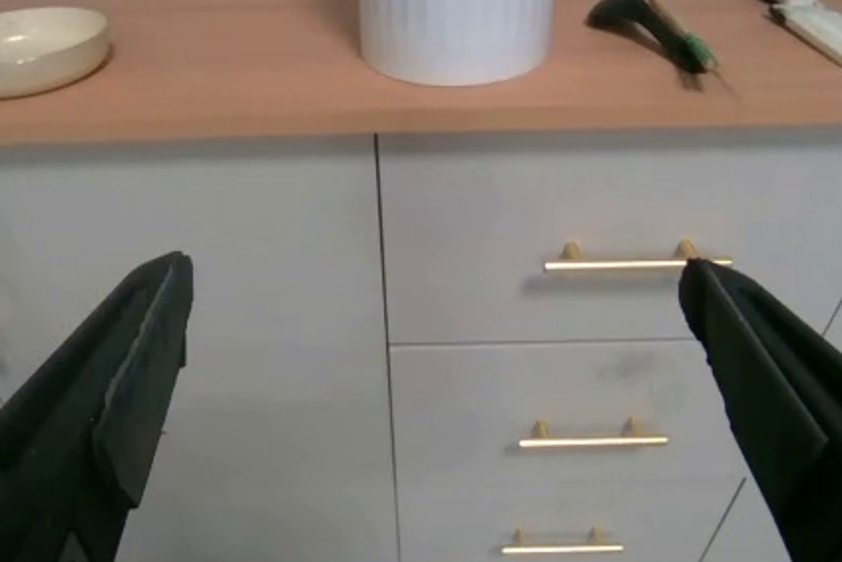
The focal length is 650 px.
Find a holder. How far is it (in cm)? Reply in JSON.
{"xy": [458, 6], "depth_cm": 42.5}
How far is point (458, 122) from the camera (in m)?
0.440
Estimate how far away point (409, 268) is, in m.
0.543
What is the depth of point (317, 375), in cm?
63.5
